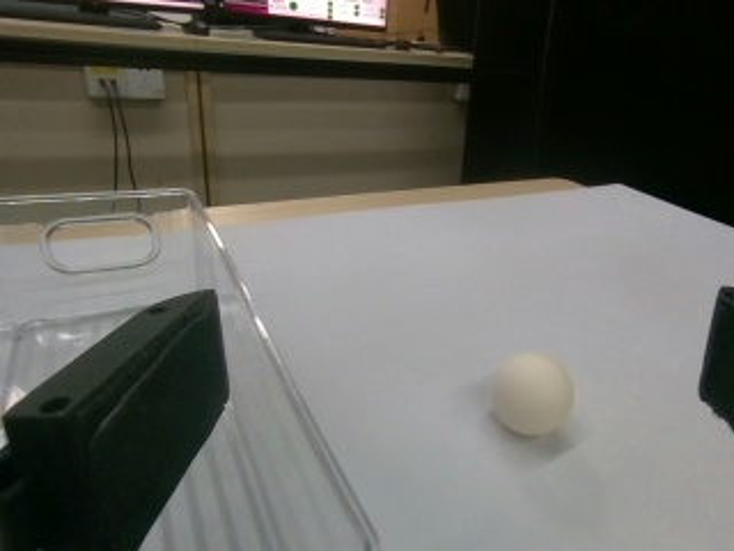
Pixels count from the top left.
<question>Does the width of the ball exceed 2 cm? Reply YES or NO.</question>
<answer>YES</answer>
